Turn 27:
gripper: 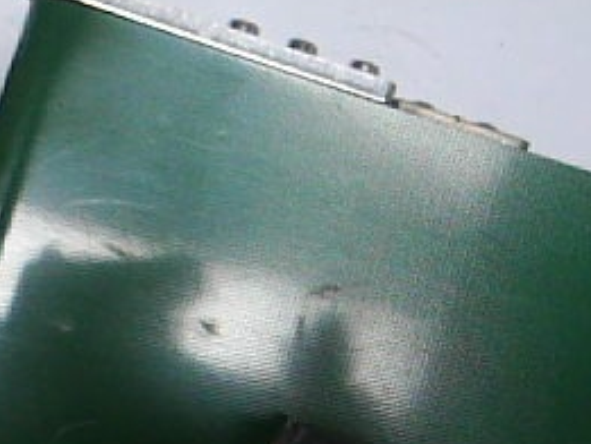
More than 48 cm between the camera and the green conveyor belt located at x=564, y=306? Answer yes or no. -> No.
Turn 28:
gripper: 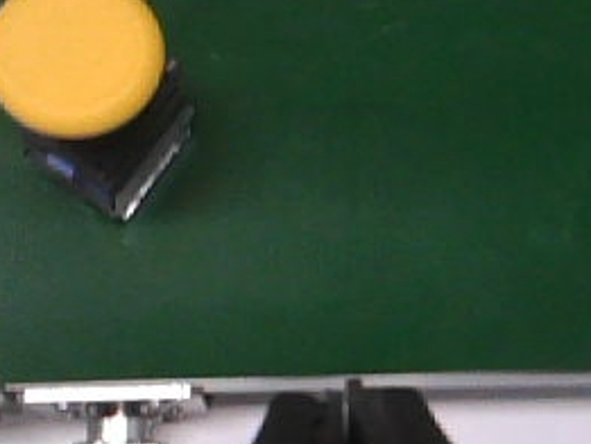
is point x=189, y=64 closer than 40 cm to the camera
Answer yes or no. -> Yes.
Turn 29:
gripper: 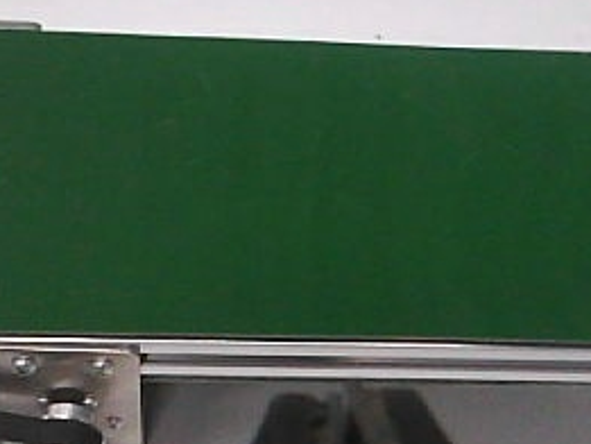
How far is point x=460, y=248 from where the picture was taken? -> From where the picture was taken, point x=460, y=248 is about 39.4 cm away.
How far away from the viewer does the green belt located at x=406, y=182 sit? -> The camera sees the green belt located at x=406, y=182 at a depth of 41.3 cm.
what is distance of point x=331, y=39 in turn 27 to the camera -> Point x=331, y=39 in turn 27 appears at a camera distance of 30.8 cm.
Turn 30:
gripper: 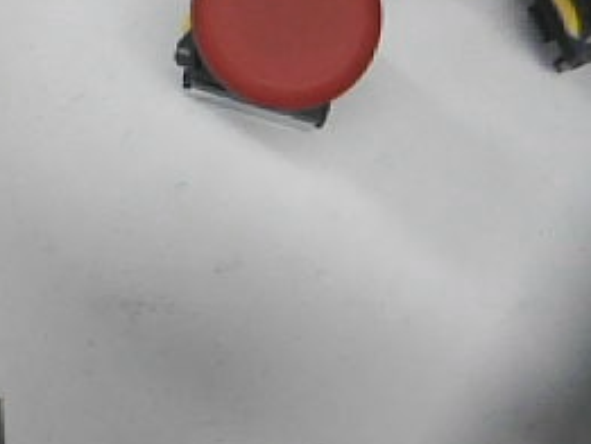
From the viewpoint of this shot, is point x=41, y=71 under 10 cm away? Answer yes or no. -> No.
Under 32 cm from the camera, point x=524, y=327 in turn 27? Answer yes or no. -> Yes.
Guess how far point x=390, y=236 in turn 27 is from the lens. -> The picture puts point x=390, y=236 in turn 27 at a depth of 23.8 cm.
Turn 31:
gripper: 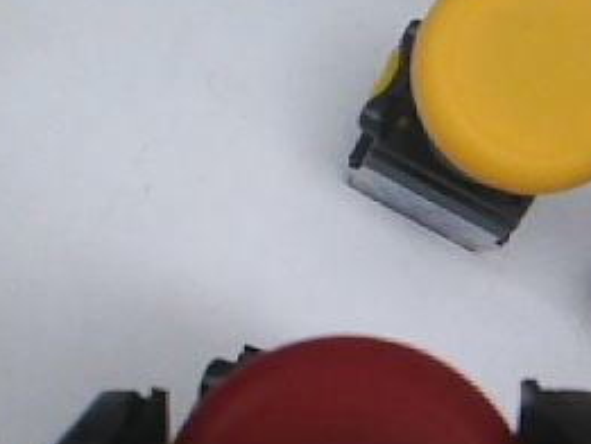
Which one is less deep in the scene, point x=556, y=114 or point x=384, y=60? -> Looking at point x=556, y=114 and point x=384, y=60, the camera sits closer to point x=556, y=114.
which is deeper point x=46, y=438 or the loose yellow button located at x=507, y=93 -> Of the pair point x=46, y=438 and the loose yellow button located at x=507, y=93, the one farther out is point x=46, y=438.
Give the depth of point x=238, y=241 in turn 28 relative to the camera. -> The camera is separated from point x=238, y=241 in turn 28 by 30.8 cm.
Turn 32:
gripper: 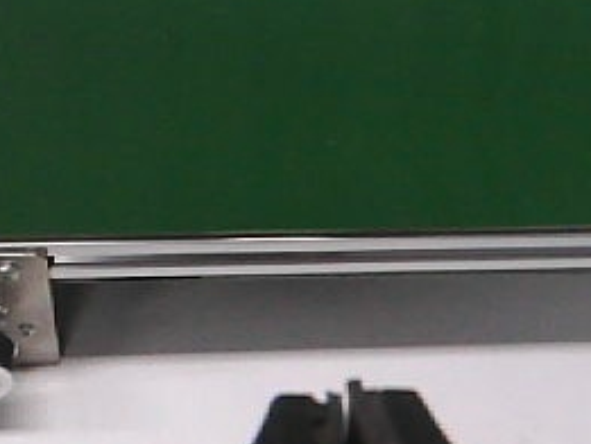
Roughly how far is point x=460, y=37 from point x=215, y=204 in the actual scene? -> The 3D distance between point x=460, y=37 and point x=215, y=204 comes to 12.1 cm.
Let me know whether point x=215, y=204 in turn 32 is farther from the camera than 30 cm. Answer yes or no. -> Yes.
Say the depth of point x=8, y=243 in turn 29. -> The depth of point x=8, y=243 in turn 29 is 38.4 cm.
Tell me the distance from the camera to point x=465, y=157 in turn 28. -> The distance from the camera to point x=465, y=157 in turn 28 is 31.5 cm.
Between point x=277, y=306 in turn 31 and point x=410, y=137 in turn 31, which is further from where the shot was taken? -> Of the pair point x=410, y=137 in turn 31 and point x=277, y=306 in turn 31, the one farther out is point x=277, y=306 in turn 31.
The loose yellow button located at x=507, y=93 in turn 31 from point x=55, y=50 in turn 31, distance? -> Straight-line distance, the loose yellow button located at x=507, y=93 in turn 31 to point x=55, y=50 in turn 31: 11.2 cm.
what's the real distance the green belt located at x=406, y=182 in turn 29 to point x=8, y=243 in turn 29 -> Measured point to point, the green belt located at x=406, y=182 in turn 29 and point x=8, y=243 in turn 29 are 14.4 cm apart.
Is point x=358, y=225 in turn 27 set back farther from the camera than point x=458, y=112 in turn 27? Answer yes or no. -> No.
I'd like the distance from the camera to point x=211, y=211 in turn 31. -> Looking through the camera, point x=211, y=211 in turn 31 is about 24.1 cm away.
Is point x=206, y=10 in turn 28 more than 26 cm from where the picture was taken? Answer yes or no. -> Yes.
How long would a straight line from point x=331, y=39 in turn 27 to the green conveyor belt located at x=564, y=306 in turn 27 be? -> Point x=331, y=39 in turn 27 and the green conveyor belt located at x=564, y=306 in turn 27 are 10.8 cm apart.
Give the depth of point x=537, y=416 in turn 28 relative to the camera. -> Point x=537, y=416 in turn 28 is at a depth of 36.8 cm.
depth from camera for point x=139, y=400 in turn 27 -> Measured from the camera, point x=139, y=400 in turn 27 is 22.9 cm away.
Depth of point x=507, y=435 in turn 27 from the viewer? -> Measured from the camera, point x=507, y=435 in turn 27 is 23.9 cm away.
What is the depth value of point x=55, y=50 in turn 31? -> The camera is separated from point x=55, y=50 in turn 31 by 24.3 cm.
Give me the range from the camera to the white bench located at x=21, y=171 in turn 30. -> The white bench located at x=21, y=171 in turn 30 appears at a camera distance of 28.9 cm.
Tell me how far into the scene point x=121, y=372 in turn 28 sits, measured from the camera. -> The distance from the camera to point x=121, y=372 in turn 28 is 29.8 cm.
